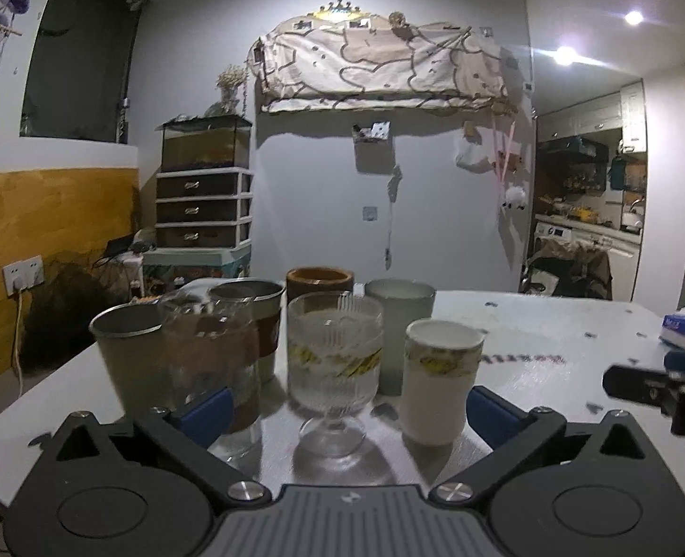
Find the real distance, not the image one, between the point at x=274, y=239 and the point at x=376, y=225. Use inches. No need to be exact.
16
camera to the point at x=316, y=23 distance pls
Use inches. No need to be exact.
46
What is the true 3D distance from the point at x=500, y=120 to the point at x=160, y=179? Use inches. No need to be exact.
51
Range to the point at x=278, y=429? Use inches. No need to be exact.
12
checking depth order, the point at x=160, y=179 or the point at x=376, y=225 nearer the camera?
point at x=160, y=179
Find the depth of the point at x=515, y=106. Use inches. No need to be exact.
46
